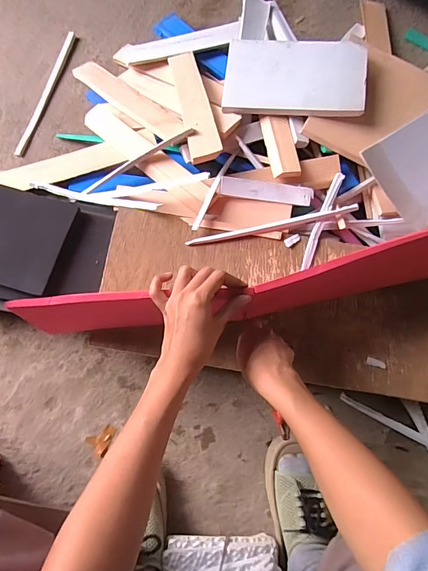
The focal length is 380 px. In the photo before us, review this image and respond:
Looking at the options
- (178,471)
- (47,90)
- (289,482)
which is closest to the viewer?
(289,482)

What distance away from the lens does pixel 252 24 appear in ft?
2.23

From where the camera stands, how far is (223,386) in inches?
24.50

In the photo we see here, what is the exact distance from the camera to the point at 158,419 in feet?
1.16

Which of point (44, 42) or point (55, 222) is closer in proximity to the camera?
point (55, 222)

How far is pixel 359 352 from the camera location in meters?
0.57

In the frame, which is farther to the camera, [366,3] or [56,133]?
[366,3]

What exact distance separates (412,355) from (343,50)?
0.50 meters

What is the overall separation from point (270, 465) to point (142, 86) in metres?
0.69

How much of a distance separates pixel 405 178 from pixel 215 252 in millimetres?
318

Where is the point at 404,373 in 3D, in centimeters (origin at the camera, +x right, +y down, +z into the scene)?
(28.3, 13.1, 56.4)

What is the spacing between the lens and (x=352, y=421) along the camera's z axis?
2.000ft

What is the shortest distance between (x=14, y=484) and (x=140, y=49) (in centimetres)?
78.9

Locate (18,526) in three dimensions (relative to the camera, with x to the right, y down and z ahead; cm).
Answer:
(-15.7, 19.4, 30.6)

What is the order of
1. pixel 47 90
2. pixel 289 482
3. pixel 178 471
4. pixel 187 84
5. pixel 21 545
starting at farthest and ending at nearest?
pixel 47 90
pixel 187 84
pixel 178 471
pixel 289 482
pixel 21 545

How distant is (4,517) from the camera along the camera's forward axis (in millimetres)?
303

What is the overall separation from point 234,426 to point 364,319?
0.26 metres

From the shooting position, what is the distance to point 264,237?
60.5 centimetres

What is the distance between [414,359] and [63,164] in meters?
0.67

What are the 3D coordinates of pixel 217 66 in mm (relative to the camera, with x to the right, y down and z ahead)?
(7, -410, 710)

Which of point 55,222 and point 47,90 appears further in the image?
point 47,90

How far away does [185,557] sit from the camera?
1.654ft

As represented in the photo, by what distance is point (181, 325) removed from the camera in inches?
15.76
